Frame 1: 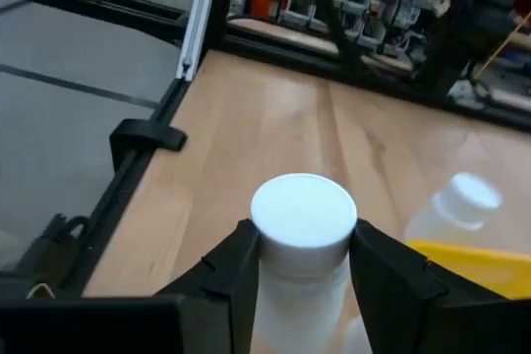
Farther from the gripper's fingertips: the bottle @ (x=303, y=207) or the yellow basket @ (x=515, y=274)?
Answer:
The yellow basket
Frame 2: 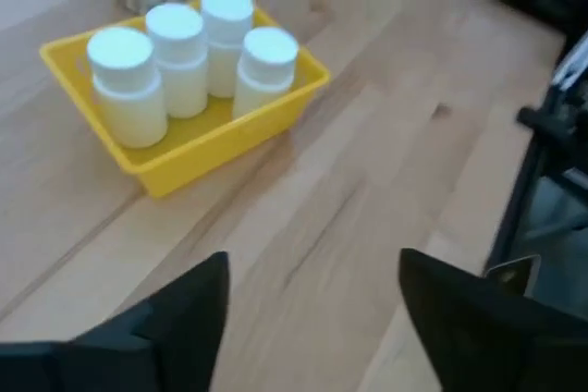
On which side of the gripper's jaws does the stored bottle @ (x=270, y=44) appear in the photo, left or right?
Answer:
Left
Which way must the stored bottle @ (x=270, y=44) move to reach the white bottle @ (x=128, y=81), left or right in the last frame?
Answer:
Left
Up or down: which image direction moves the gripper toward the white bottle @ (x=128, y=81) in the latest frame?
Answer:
Up
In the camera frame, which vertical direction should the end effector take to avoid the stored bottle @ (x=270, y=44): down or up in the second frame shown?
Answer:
Down
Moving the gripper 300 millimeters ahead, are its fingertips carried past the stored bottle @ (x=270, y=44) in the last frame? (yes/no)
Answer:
Yes
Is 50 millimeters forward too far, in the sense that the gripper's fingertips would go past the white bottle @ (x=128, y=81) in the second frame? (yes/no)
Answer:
No
